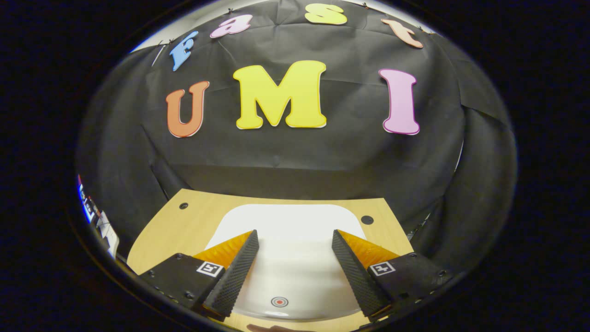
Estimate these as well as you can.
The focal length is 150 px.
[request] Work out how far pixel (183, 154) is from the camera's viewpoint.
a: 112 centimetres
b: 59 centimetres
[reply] b: 59 centimetres
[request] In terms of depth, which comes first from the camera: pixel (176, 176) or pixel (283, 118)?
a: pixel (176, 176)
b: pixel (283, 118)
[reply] b: pixel (283, 118)
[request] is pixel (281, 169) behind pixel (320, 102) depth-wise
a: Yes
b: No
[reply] a: Yes
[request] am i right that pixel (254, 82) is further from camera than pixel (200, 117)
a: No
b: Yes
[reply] a: No
